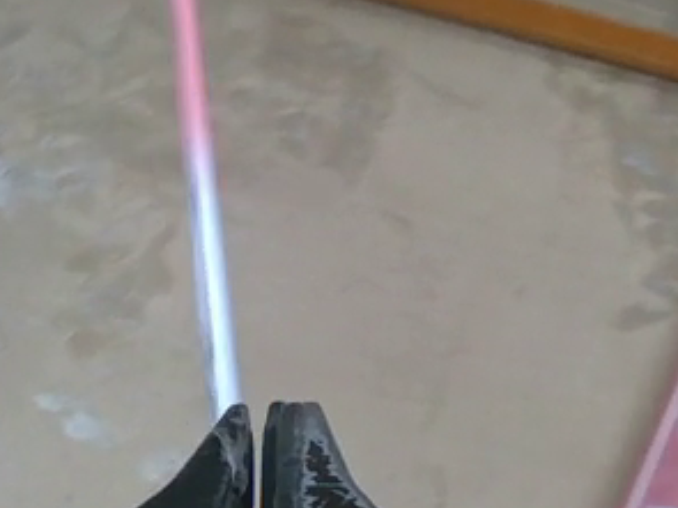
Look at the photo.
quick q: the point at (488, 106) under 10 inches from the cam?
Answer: no
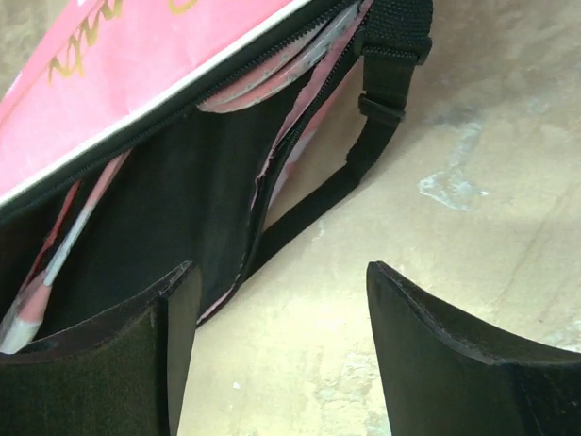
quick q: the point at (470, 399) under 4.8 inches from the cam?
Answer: yes
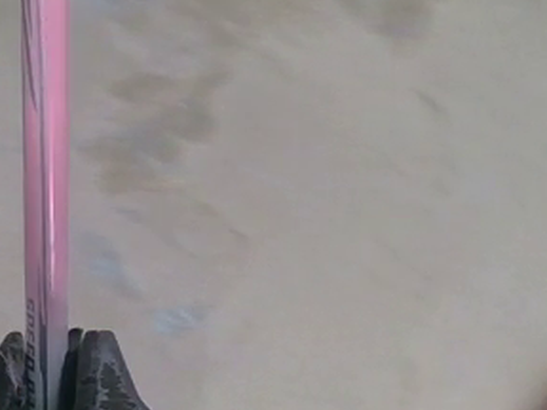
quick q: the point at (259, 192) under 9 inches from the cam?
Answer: no
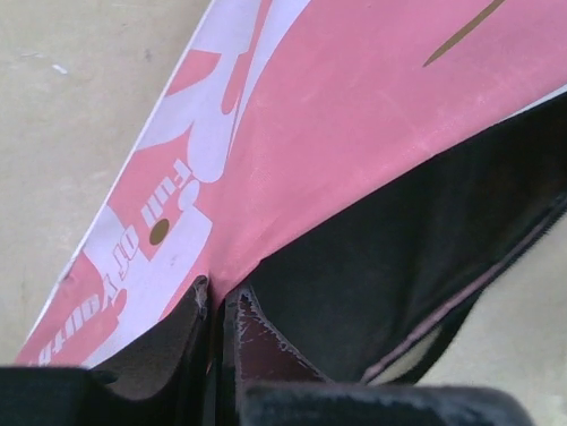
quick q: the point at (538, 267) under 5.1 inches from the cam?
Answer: no
